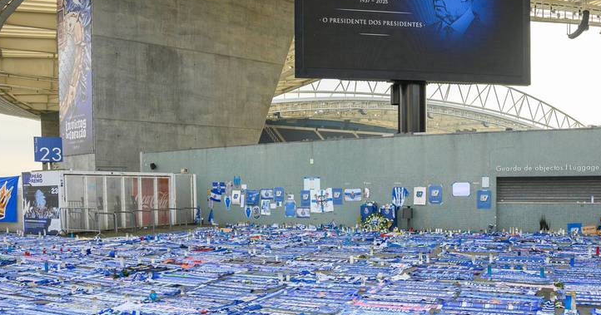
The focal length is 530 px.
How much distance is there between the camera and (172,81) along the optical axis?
23.8 m

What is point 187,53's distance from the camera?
949 inches

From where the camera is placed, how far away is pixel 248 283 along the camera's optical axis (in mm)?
8363

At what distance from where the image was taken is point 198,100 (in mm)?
24390

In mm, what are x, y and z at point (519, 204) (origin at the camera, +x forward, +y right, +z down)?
(14212, 6083, 1297)

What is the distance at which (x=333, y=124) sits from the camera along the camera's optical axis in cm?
5775

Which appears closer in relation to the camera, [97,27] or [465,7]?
[465,7]

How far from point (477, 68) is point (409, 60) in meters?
2.05

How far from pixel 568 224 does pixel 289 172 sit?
28.7ft

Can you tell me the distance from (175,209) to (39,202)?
164 inches

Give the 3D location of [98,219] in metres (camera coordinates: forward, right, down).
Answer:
(17.53, -6.22, 1.91)

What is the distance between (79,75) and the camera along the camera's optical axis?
22.9 meters

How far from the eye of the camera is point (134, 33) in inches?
900

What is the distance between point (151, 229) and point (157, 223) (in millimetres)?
1233

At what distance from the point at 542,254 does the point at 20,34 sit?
40.1 m

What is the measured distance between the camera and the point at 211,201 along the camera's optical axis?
20129 mm

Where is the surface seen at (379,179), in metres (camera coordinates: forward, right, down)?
(16.08, 2.45, 0.66)

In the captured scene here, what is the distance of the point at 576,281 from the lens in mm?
7560

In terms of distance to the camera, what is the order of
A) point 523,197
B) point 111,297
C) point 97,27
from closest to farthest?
point 111,297 < point 523,197 < point 97,27

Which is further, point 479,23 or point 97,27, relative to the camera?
point 97,27

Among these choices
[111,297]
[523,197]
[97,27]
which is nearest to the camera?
[111,297]

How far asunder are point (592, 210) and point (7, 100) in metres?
55.6

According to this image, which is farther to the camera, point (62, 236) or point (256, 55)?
point (256, 55)
